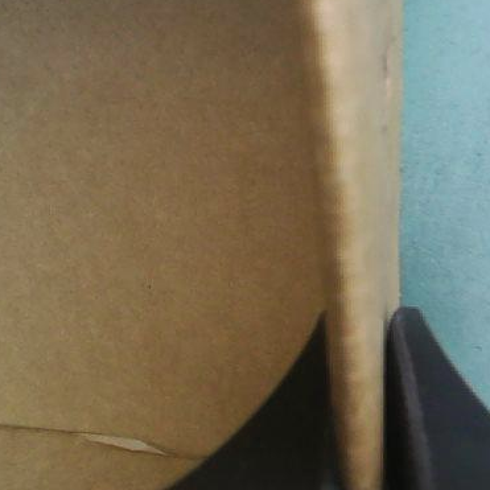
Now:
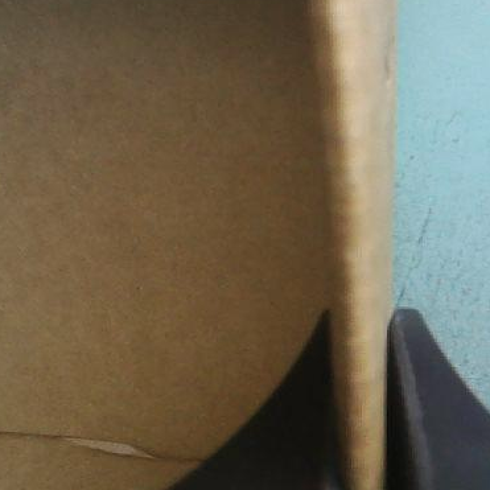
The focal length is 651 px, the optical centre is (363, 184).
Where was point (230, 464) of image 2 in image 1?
on the gripper
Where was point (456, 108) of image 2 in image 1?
[406, 2]
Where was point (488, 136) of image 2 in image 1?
[435, 28]
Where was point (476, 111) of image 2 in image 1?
[425, 4]
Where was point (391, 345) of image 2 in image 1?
on the gripper
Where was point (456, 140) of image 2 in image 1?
[404, 33]
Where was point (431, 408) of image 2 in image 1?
on the gripper
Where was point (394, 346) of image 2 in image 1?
on the gripper
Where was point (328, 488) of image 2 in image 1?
on the gripper
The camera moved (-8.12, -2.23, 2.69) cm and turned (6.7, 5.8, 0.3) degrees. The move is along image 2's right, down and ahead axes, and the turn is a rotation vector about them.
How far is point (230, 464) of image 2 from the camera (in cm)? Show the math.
Same point in image 1: it moves with the camera, so can't triangulate
Depth ~ 7.1 cm
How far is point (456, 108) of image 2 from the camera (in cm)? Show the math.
Same point in image 1: (406, 2)
Lens distortion: small
Without the rotation = (406, 2) rotated by (-6.7, -5.8, -0.3) degrees = (339, 82)
Disparity in x = 339 - 456 = -117 px
Pixels from centre = 339 - 363 = -24 px
Depth = (focal length * move right - pixels from centre * move ahead) / disparity = (651 * (-8.12) - (-24) * 2.69) / (-117) = (-5286.12 - (-64.56)) / (-117) = -5221.56 / (-117) = 44.6 cm
